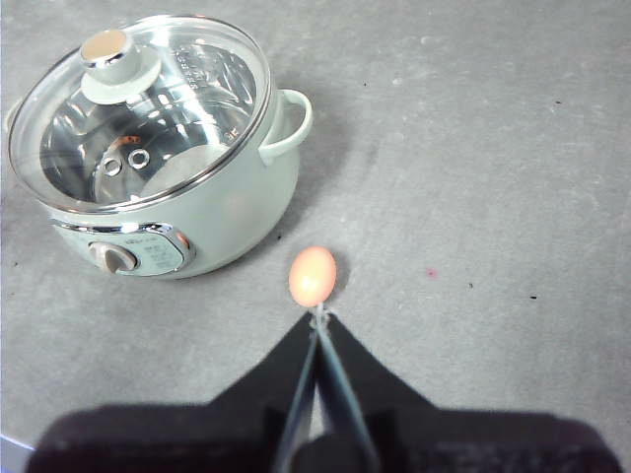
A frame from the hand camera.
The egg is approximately 4.4 centimeters in width.
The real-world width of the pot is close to 23.4 centimeters.
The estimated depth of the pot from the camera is 35.9 centimeters.
